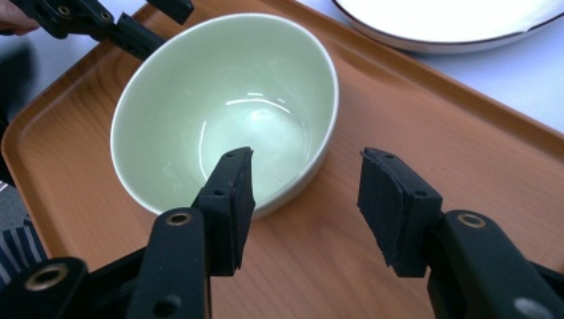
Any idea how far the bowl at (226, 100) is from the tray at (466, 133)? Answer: I'd say 16 cm.
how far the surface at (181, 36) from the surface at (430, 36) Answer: About 17 cm apart.
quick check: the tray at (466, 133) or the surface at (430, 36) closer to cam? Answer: That's the tray at (466, 133).
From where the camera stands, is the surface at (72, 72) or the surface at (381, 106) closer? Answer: The surface at (381, 106) is nearer the lens.
